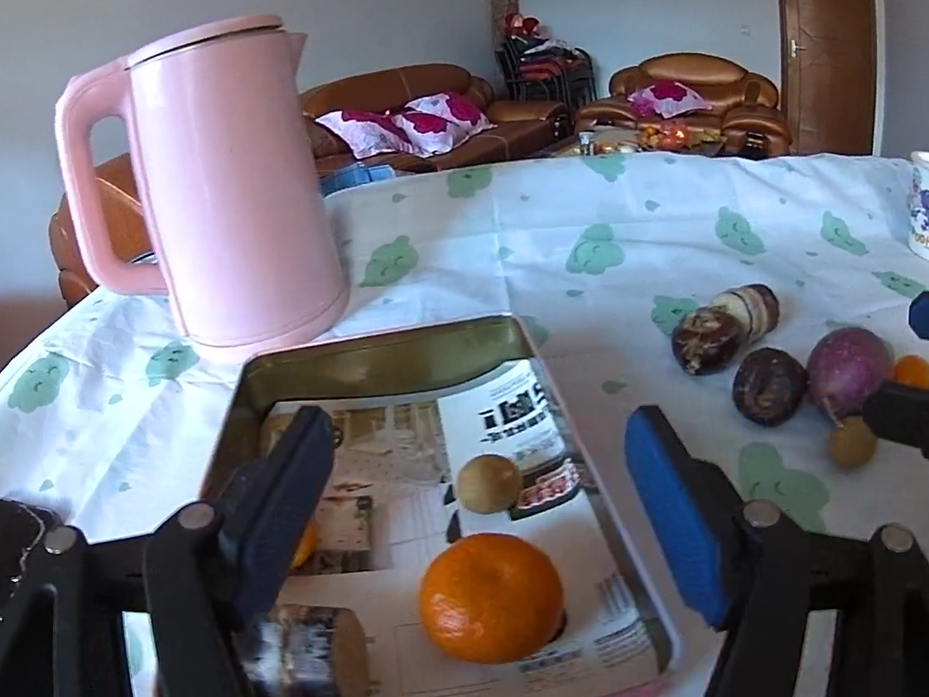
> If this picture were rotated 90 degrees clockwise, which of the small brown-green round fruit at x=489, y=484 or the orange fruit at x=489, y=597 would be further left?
the orange fruit
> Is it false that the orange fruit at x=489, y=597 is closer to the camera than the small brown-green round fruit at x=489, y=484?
no
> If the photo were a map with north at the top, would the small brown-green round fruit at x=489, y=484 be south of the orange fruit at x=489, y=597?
no
